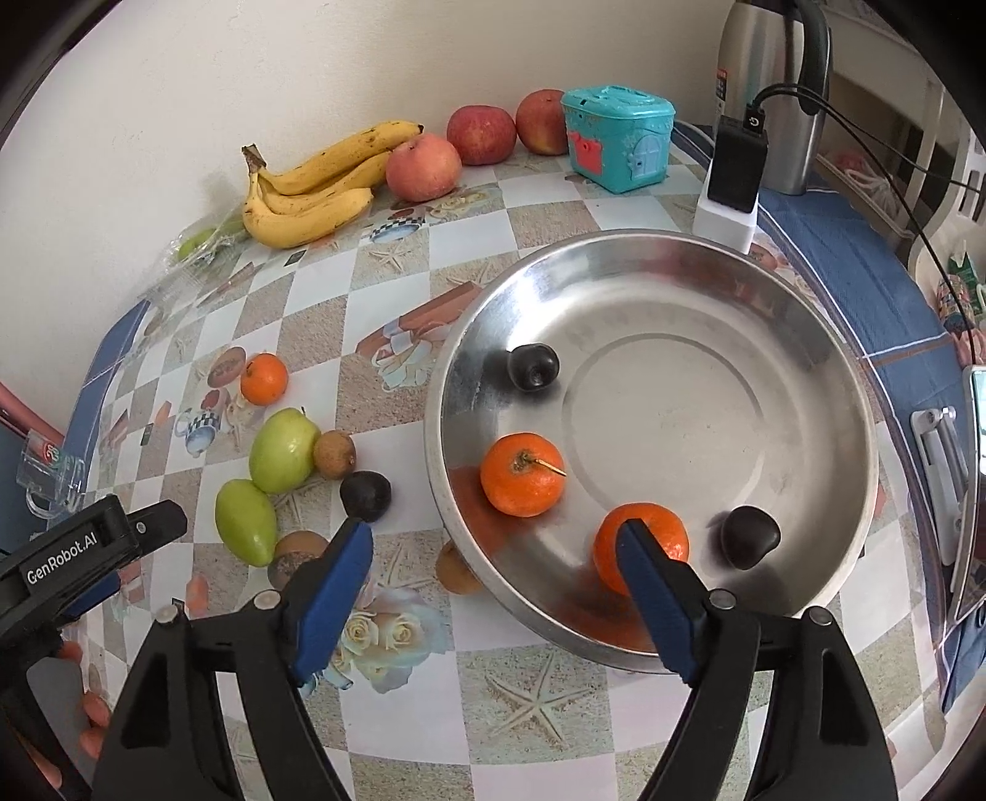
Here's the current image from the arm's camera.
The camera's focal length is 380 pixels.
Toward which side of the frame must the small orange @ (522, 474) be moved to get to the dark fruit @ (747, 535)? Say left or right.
right
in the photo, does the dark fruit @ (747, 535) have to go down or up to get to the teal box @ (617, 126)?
up
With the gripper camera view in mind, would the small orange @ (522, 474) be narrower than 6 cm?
Yes.
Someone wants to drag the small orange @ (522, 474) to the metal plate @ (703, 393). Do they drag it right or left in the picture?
right
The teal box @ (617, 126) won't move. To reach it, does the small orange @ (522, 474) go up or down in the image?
up
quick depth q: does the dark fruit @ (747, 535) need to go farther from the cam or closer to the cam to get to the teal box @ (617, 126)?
farther
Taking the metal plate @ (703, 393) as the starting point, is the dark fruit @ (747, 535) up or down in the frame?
down
